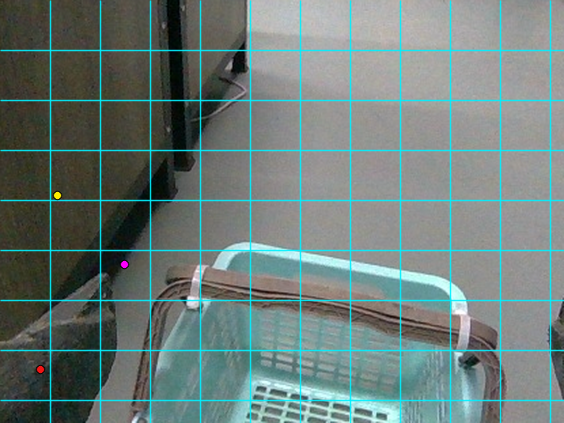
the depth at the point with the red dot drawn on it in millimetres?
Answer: 79 mm.
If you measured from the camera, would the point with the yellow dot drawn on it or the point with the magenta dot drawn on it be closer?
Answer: The point with the yellow dot drawn on it.
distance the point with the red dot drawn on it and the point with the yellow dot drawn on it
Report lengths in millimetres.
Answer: 623 mm.
